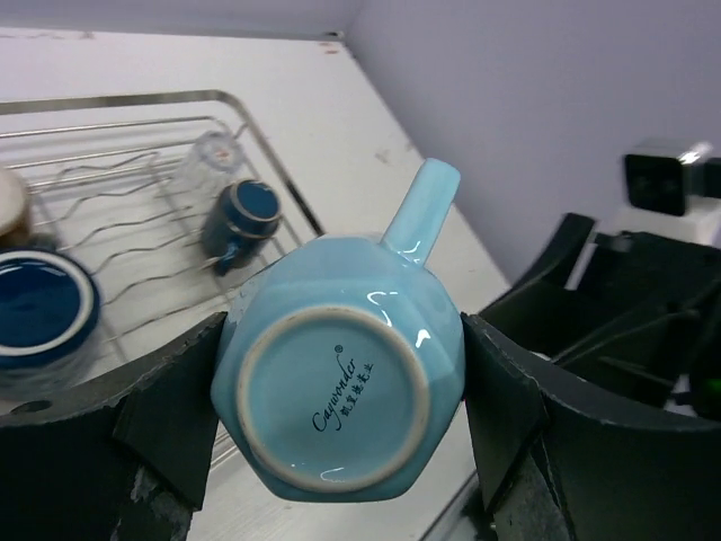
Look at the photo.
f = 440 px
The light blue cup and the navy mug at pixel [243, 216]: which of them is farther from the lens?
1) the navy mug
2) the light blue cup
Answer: 1)
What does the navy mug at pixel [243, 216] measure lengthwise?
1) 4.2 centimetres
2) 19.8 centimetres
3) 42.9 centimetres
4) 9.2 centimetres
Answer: 4)
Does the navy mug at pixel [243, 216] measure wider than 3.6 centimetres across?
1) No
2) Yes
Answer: 2)
